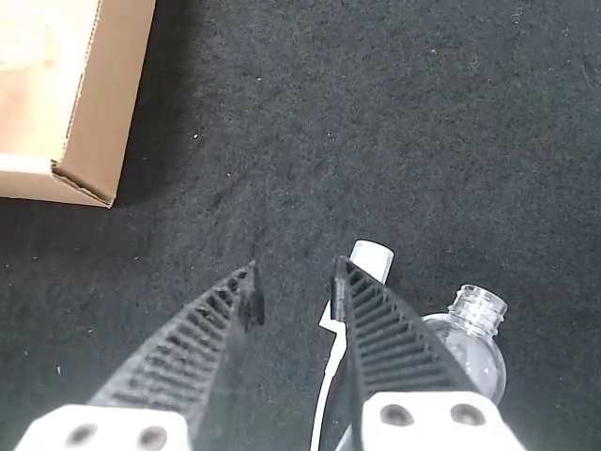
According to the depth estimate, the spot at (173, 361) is 3.7 inches from the camera.
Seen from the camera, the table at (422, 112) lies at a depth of 8.7 inches.
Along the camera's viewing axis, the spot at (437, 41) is 9.0 inches out.
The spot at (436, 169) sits 8.3 inches from the camera.
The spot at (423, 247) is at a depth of 8.0 inches.
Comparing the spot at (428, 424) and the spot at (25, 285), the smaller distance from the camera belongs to the spot at (428, 424).
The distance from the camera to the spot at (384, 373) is 3.5 inches.
